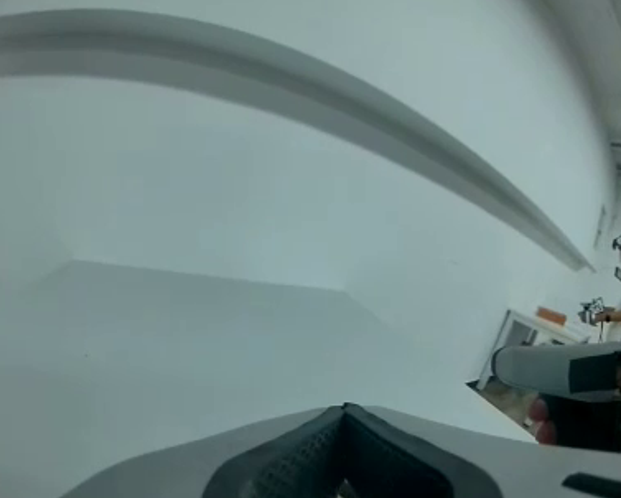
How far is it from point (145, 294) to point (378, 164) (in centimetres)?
95.2

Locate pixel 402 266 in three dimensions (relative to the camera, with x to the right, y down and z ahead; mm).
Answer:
(451, 80, 1164)

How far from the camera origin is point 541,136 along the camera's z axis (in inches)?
45.82

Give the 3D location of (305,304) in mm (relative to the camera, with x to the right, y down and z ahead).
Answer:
(-18, 181, 805)

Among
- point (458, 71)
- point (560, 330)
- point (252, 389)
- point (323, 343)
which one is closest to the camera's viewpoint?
point (252, 389)

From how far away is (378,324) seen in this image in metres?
0.752

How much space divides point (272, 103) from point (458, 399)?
102.3cm

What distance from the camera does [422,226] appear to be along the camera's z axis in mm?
1149

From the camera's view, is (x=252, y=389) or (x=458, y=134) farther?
(x=458, y=134)

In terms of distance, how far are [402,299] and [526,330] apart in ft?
6.393

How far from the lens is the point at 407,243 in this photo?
1.142m

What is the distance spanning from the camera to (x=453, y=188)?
116.8 cm

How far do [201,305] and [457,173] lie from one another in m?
1.289

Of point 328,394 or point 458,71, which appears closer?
point 328,394

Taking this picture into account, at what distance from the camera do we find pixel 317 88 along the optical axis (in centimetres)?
86.1

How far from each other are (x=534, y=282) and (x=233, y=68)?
2650 mm

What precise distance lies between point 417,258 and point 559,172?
1.463 m

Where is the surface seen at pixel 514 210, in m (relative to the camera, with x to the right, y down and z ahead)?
(1.390, -0.309, 1.398)

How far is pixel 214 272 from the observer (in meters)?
0.892

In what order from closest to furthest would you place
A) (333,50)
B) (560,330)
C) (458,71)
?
(333,50), (458,71), (560,330)

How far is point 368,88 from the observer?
784 millimetres

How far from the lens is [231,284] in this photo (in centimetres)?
85.0

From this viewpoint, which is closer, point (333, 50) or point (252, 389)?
point (252, 389)
